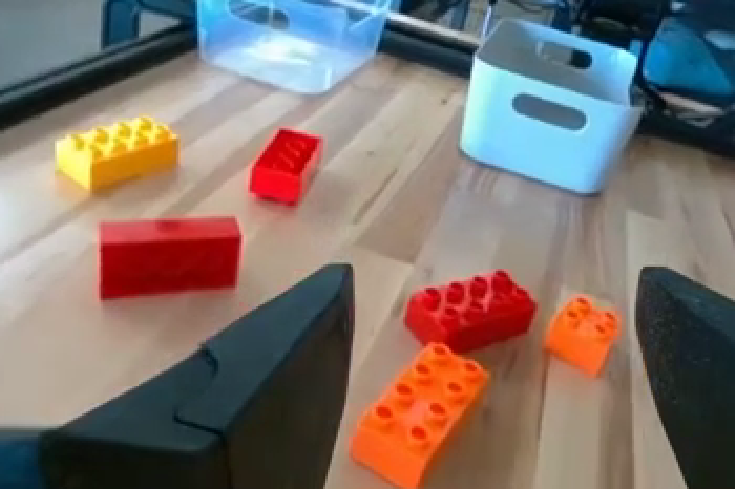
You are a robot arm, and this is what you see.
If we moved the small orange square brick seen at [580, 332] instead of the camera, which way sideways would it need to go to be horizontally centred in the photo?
left
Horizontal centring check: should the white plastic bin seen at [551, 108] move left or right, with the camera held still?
left
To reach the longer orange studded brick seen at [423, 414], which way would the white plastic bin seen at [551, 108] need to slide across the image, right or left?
left
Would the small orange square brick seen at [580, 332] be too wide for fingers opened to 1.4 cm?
Yes.
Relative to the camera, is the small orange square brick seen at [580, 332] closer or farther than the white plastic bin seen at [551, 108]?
closer
